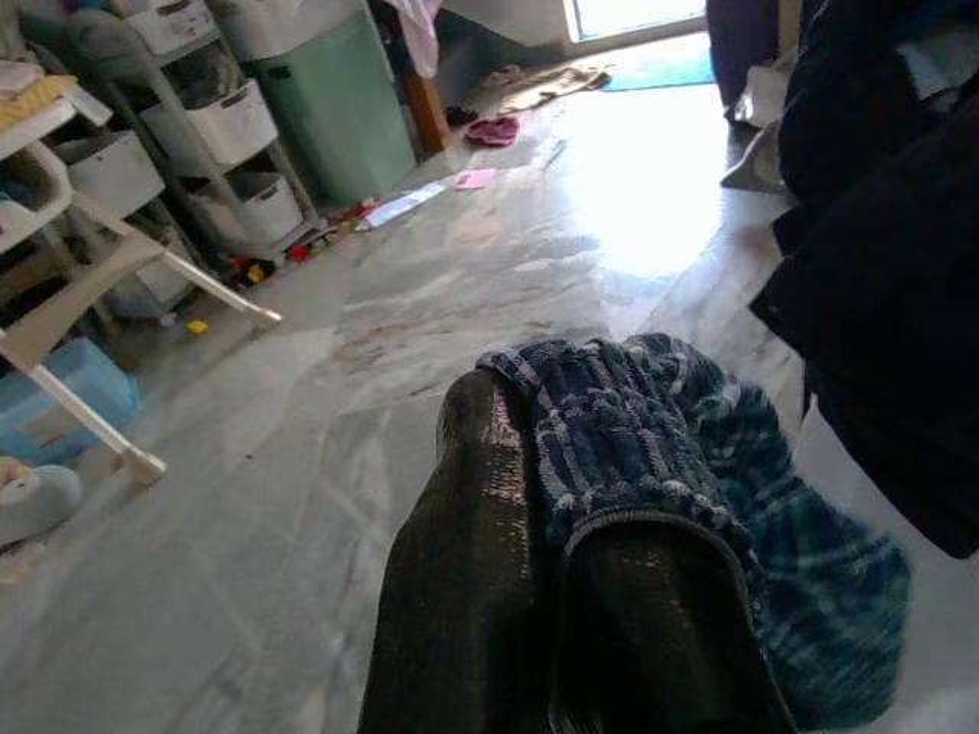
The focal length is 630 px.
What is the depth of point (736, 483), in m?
0.101
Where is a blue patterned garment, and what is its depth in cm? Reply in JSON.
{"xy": [644, 427], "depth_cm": 7.2}
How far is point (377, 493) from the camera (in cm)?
112.9
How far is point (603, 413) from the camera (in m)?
0.074
